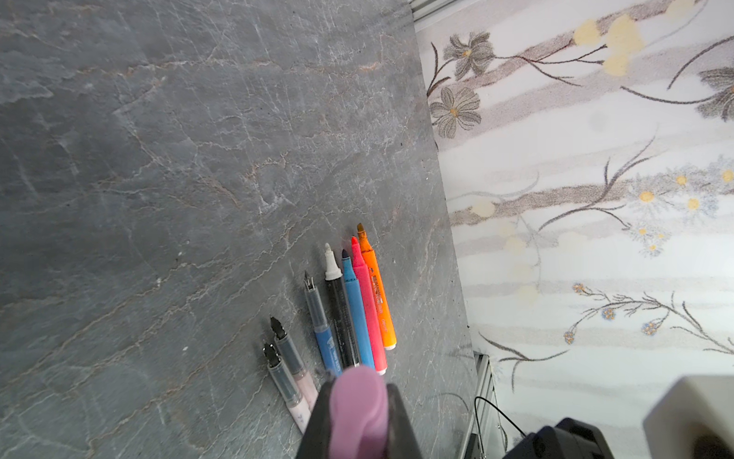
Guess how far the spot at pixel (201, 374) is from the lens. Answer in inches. Estimated at 6.1 inches.
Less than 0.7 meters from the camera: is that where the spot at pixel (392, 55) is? Yes
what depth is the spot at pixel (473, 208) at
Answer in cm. Roughly 67.7 centimeters.
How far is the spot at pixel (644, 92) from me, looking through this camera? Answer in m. Estimated at 0.519 meters.
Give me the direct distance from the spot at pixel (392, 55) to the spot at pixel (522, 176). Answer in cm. Straight line: 35.0 centimeters.
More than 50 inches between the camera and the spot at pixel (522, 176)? No
